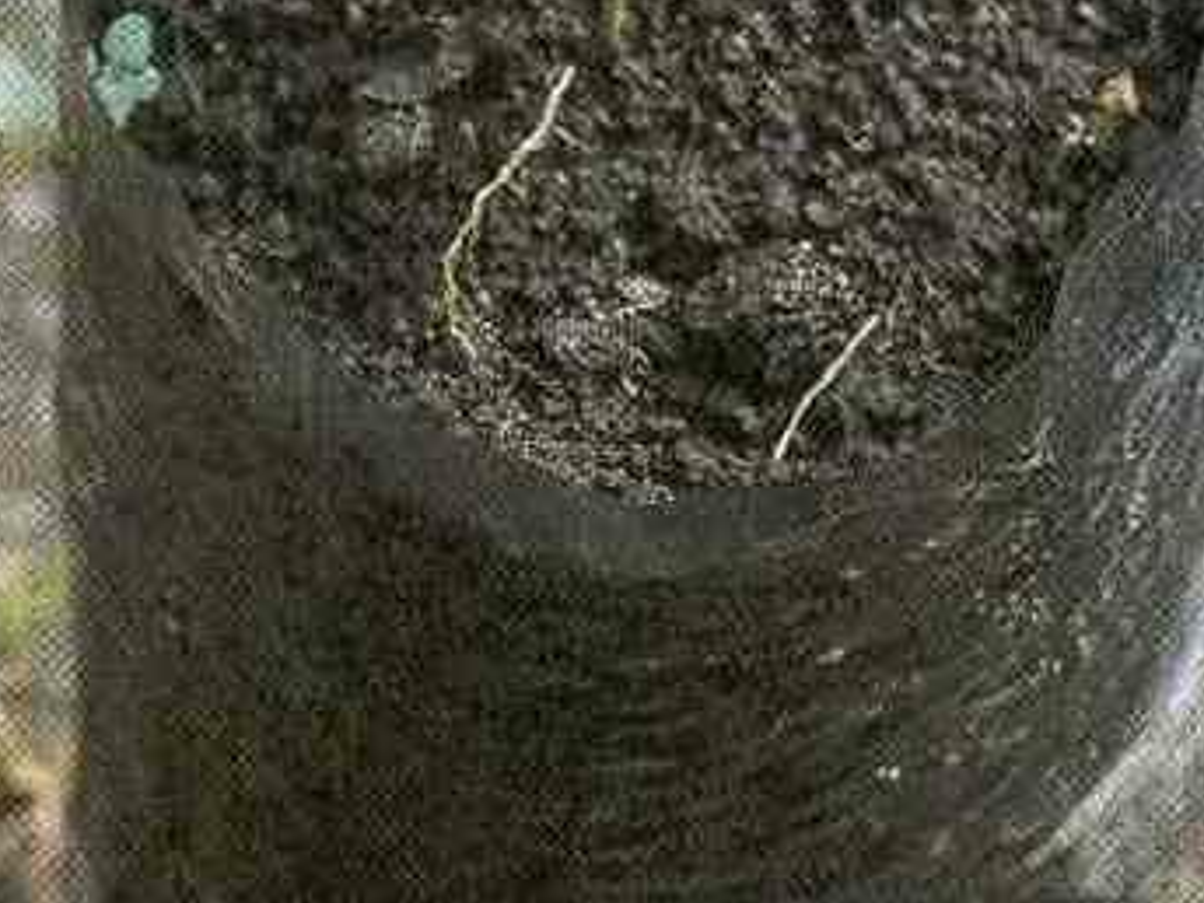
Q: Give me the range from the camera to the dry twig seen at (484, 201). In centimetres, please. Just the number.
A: 67.1
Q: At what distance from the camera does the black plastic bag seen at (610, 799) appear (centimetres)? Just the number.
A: 67.6
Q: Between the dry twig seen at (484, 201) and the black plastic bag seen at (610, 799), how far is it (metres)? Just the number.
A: 0.067
